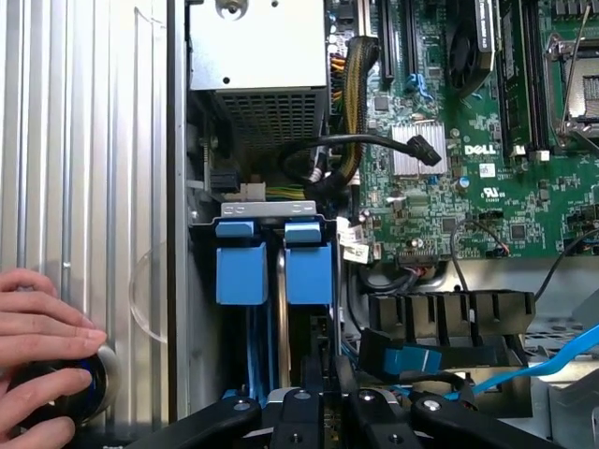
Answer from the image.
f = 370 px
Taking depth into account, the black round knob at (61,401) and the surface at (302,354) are 228 mm apart.
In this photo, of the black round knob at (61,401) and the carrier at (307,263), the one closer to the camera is the carrier.
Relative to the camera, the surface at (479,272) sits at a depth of 324 mm.
